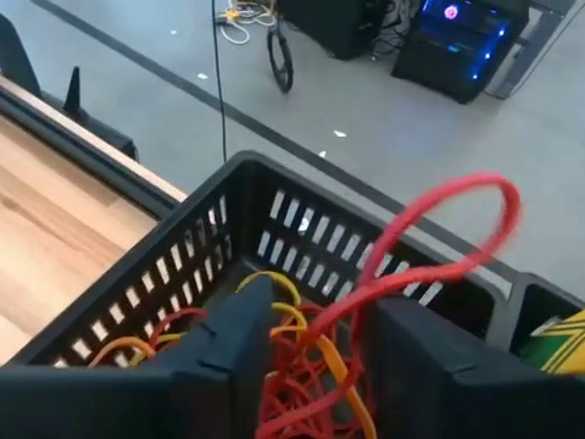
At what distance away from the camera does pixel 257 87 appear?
6.240 ft

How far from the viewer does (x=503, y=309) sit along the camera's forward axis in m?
0.134

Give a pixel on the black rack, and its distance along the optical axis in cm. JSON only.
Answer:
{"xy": [160, 287], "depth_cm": 13.9}

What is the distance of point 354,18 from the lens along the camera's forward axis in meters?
2.009

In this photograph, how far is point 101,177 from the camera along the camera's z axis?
1.202 ft

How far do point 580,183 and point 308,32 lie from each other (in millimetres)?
1590

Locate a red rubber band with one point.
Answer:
[446, 232]

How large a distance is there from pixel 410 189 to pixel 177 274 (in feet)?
5.243

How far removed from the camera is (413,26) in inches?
78.69

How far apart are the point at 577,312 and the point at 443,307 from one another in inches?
1.88

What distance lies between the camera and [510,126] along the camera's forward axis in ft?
6.760

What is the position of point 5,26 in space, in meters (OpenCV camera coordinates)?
(-0.327, -0.220, 0.437)

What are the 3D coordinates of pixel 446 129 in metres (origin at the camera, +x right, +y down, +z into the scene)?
(0.756, -0.440, 1.944)

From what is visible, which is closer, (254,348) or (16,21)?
(254,348)

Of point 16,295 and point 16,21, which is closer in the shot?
point 16,295

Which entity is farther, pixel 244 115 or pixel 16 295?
pixel 244 115

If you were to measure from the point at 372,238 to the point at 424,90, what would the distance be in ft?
7.221

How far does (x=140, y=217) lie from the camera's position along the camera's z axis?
35.3 cm

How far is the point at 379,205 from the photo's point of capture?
5.106 ft
